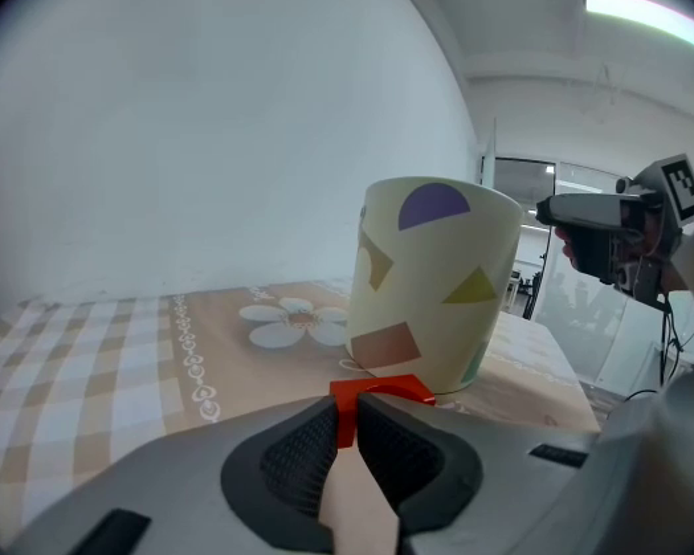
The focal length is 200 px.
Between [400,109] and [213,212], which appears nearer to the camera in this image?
[213,212]

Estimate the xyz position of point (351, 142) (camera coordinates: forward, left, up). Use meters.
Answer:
(0.550, -0.013, 0.414)

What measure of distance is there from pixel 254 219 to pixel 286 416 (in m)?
0.42

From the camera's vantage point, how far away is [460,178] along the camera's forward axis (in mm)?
1469

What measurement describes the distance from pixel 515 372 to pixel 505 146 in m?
3.17

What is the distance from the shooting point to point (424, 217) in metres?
0.15

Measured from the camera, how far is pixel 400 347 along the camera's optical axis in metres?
0.17

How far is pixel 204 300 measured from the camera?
0.30 metres

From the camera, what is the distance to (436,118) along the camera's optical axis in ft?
3.15

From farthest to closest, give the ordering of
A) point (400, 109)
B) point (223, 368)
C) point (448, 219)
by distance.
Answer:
point (400, 109)
point (223, 368)
point (448, 219)

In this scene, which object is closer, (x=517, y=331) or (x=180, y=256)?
(x=180, y=256)

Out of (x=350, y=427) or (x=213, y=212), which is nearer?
(x=350, y=427)

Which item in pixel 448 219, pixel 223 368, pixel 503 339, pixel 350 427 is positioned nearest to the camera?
pixel 350 427

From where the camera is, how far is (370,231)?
0.19 meters

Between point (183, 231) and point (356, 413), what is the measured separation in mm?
405

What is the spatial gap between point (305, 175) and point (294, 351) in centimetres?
43.1

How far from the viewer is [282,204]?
17.52 inches

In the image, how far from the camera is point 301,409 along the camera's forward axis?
81 millimetres

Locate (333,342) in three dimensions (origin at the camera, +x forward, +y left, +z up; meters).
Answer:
(0.242, 0.018, -0.082)

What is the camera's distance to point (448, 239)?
140mm

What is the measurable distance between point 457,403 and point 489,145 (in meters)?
2.84

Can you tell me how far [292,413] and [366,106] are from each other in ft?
2.61

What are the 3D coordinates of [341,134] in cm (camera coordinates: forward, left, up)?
(51.4, 1.8, 41.5)
